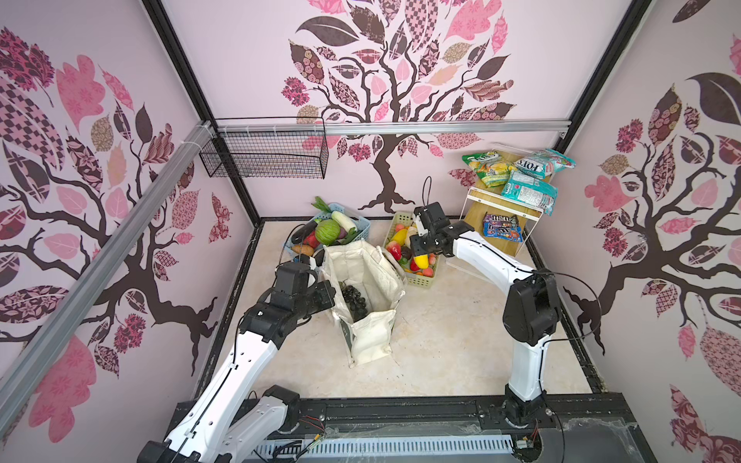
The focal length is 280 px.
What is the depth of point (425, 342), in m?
0.89
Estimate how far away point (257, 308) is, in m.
0.52
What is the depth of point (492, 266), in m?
0.58
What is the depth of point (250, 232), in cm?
124.1
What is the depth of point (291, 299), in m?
0.55
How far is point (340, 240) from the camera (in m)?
1.07
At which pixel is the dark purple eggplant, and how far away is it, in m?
(297, 237), 1.046 m
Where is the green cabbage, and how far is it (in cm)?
(327, 230), 103.7 cm
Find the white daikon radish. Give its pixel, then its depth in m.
(347, 223), 1.144 m
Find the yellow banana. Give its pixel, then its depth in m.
(399, 237), 1.103 m
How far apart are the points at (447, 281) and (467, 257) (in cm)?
38.7
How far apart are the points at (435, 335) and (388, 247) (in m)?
0.34
